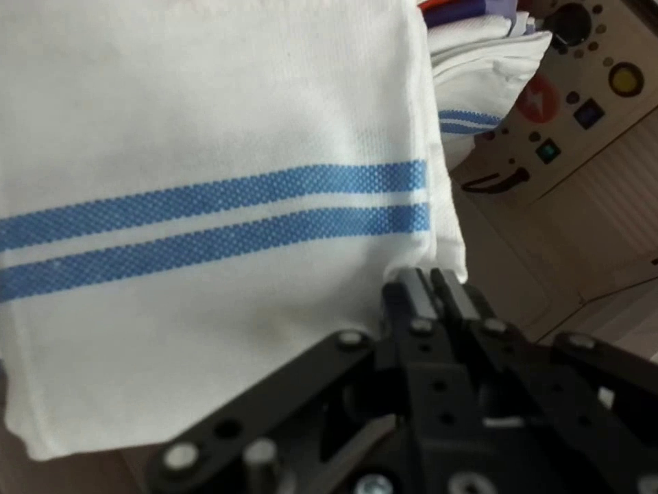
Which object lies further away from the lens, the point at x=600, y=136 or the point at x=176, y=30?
point at x=600, y=136

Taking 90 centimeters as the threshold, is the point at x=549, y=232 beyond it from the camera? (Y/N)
N.

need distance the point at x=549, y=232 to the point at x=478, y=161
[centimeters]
10.0

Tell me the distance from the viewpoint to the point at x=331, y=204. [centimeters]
17.7

